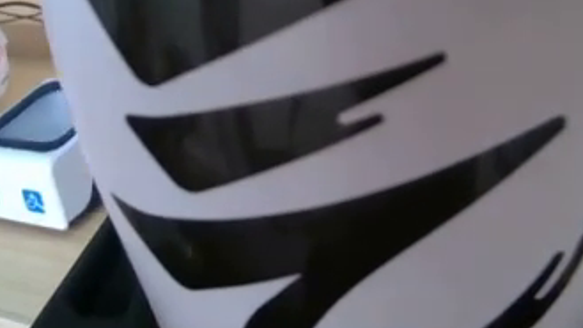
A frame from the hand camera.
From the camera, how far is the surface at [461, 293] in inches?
2.4

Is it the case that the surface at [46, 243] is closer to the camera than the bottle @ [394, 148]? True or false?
false

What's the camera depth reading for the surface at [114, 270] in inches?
3.6

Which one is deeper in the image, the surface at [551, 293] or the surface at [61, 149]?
surface at [61, 149]

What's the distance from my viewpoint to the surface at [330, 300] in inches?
2.5

